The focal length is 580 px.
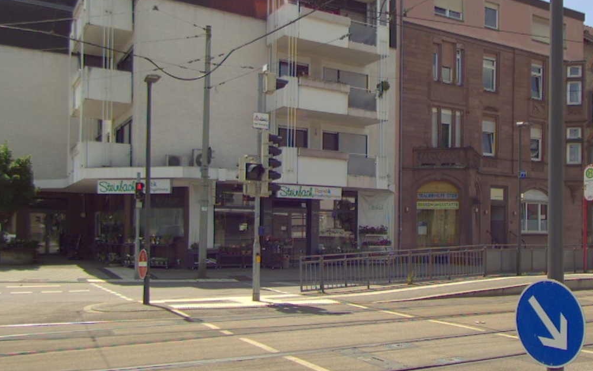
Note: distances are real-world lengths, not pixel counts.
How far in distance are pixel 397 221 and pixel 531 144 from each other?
14684 mm

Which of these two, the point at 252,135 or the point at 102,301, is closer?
the point at 102,301

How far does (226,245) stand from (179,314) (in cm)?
1341

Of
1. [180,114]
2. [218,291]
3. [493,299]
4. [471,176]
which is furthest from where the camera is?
[471,176]

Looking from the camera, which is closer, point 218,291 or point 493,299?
point 493,299

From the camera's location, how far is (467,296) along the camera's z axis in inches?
517

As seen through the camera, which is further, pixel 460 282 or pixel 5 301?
pixel 460 282

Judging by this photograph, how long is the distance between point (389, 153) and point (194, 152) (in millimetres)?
9859

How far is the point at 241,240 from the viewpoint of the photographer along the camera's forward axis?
79.1 ft

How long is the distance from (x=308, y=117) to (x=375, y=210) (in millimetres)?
5365

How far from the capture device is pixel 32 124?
30.2 m

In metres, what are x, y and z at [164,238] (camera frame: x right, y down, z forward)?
(-5.14, 2.00, 23.10)

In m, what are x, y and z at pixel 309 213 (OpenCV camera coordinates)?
(0.58, 1.20, 25.79)

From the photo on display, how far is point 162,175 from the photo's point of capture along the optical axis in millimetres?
21702

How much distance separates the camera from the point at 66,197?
1208 inches

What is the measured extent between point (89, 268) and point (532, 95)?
25335 millimetres

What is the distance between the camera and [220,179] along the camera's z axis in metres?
24.0

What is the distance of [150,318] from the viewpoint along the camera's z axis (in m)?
9.58

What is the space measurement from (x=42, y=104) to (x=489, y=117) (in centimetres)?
2338

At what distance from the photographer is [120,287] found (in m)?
15.0

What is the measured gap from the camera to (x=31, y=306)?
1115 cm

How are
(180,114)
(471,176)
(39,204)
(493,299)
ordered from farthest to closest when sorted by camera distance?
1. (39,204)
2. (471,176)
3. (180,114)
4. (493,299)

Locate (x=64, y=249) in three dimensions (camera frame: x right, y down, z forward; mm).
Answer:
(-11222, 3028, 28859)
